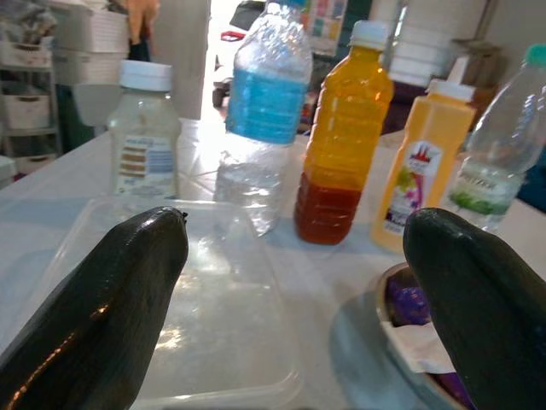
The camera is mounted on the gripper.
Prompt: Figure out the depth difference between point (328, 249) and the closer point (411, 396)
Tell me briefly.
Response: Just about 5.8 inches.

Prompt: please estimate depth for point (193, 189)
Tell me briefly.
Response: 17.1 inches, roughly.

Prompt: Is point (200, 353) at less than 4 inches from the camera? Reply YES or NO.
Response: NO

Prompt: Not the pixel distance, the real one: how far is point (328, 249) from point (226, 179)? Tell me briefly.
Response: 4.9 inches

